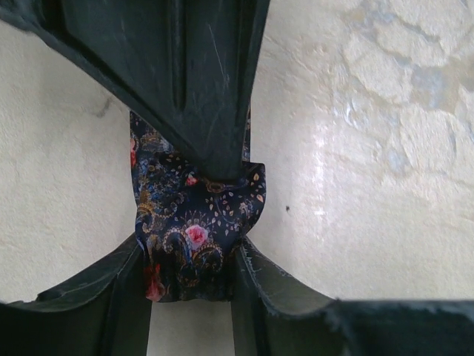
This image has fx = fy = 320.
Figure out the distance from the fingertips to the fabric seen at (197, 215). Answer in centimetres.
roughly 3.4cm

